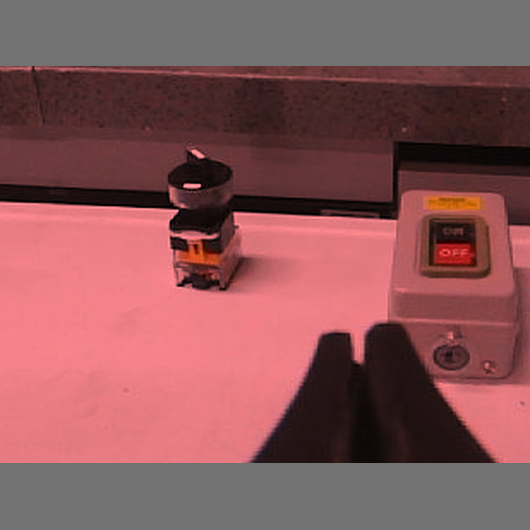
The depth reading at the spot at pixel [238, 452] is 0.37 m.
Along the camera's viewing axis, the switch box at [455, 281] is 0.38 m out.
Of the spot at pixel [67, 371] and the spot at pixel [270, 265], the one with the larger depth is the spot at pixel [270, 265].
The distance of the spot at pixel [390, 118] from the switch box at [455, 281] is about 0.15 m.
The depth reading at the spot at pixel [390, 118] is 0.49 m.
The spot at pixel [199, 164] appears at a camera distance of 0.46 m.
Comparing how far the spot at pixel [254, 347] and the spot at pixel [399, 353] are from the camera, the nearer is the spot at pixel [399, 353].
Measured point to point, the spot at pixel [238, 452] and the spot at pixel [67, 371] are 0.10 m apart.
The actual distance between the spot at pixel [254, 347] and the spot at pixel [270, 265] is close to 0.08 m.
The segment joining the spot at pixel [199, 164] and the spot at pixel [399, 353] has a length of 0.36 m.
